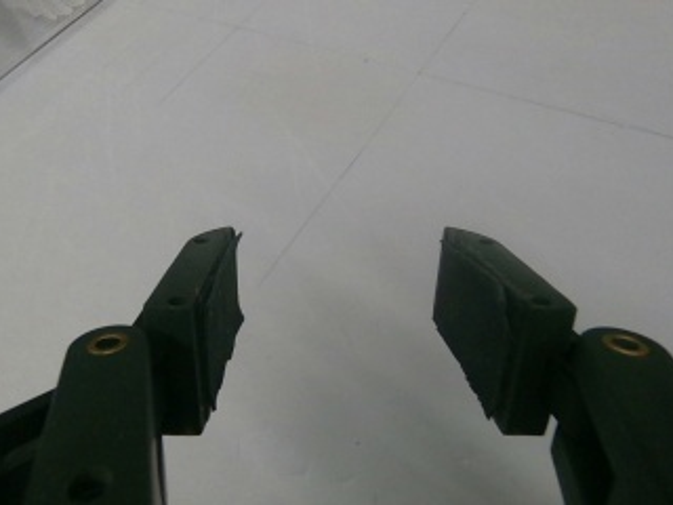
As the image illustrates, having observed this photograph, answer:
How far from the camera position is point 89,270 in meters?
0.192

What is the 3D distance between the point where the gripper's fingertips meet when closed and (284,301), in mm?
65

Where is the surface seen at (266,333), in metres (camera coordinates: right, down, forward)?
(-0.026, 0.030, 0.167)

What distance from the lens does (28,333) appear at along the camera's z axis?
0.179 meters

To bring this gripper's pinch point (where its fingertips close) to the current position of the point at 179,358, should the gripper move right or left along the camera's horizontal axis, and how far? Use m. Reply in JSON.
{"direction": "left", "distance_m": 0.025}

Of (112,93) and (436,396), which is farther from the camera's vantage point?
(112,93)

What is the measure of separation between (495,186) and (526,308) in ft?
0.418

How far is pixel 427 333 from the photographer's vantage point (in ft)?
0.528

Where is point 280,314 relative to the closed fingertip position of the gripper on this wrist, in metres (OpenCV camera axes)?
(-0.021, 0.017, 0.058)

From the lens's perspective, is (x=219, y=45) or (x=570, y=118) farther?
(x=219, y=45)

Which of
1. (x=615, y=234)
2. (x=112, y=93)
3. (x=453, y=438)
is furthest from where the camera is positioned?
(x=112, y=93)

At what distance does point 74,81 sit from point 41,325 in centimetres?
16.6

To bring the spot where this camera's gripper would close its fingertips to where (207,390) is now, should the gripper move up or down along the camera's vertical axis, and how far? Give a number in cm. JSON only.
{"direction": "down", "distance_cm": 1.7}

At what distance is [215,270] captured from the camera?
3.34 inches

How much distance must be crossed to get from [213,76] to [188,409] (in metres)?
0.222

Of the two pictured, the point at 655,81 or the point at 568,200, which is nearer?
the point at 568,200

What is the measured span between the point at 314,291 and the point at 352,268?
0.017m

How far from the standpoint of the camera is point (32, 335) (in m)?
0.178

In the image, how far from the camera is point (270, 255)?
18.5 centimetres

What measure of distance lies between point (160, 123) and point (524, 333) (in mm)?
220

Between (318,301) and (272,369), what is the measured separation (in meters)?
0.030

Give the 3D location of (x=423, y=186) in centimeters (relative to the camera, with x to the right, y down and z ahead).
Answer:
(3.6, -2.8, 19.4)

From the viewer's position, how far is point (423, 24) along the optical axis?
25.2 centimetres

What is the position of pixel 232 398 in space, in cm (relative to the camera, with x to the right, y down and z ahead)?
(-3.6, 5.1, 15.6)

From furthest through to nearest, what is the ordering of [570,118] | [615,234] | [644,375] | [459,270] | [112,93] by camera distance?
[112,93]
[570,118]
[615,234]
[459,270]
[644,375]

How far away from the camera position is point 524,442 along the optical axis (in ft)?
0.459

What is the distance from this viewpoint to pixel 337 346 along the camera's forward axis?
0.162 meters
